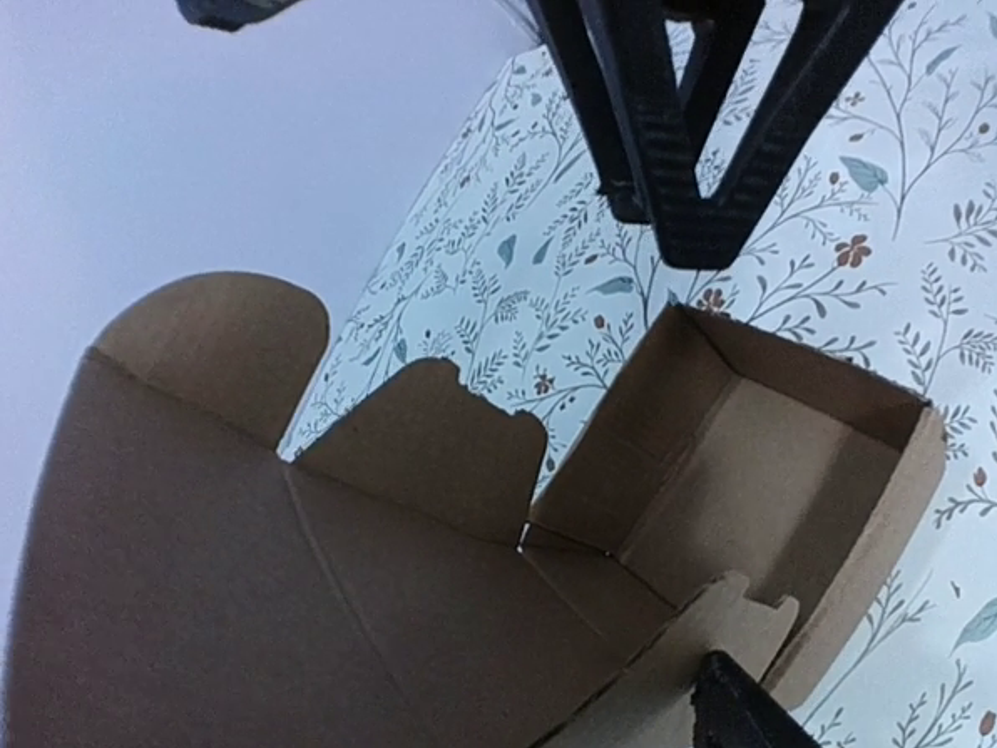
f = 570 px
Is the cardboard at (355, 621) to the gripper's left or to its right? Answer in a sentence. That's left.
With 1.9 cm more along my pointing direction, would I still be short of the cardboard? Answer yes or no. no
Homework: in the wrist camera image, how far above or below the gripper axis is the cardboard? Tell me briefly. A correction of 0.6 cm up.
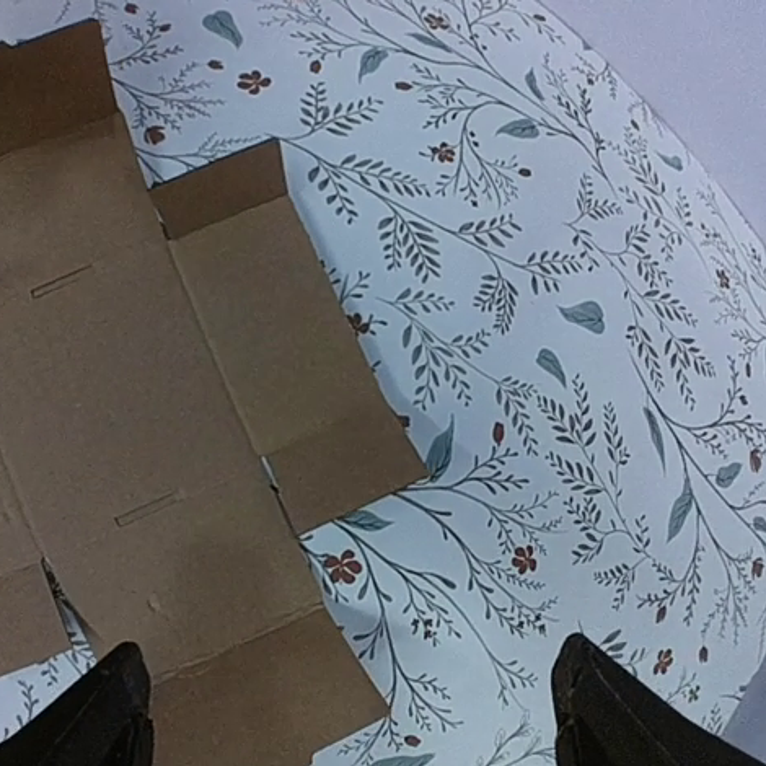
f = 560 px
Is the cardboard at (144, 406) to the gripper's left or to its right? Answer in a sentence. That's left.
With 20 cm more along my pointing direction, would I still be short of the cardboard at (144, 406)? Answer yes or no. no
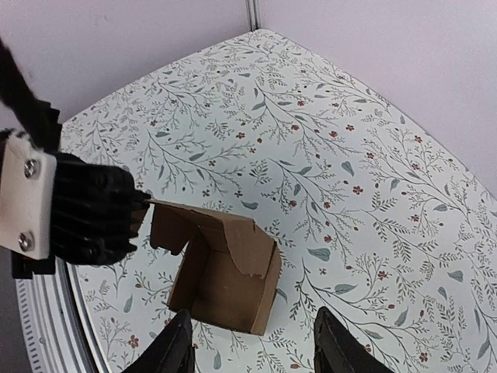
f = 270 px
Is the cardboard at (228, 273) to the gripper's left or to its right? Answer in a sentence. That's left.
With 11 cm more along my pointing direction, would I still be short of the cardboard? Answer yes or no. yes
